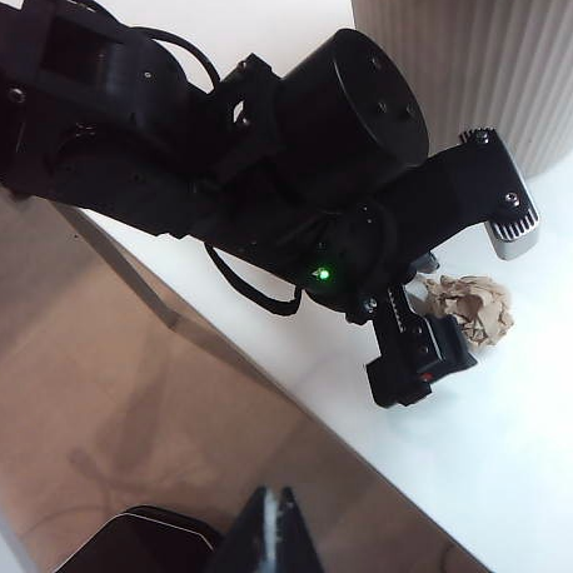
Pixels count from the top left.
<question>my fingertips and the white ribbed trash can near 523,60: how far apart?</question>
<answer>roughly 30.7cm</answer>
